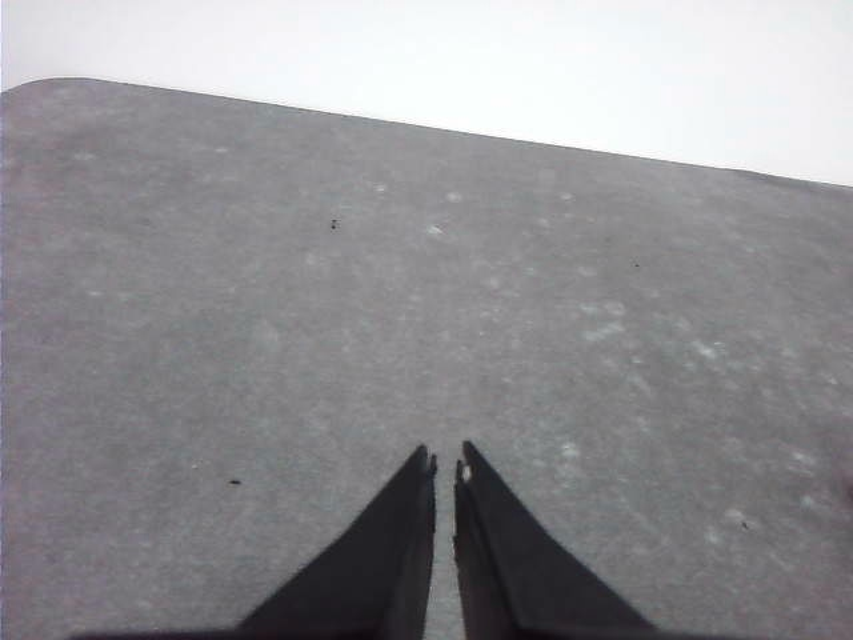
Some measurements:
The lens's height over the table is 8 inches.
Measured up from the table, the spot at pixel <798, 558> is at 0 inches.
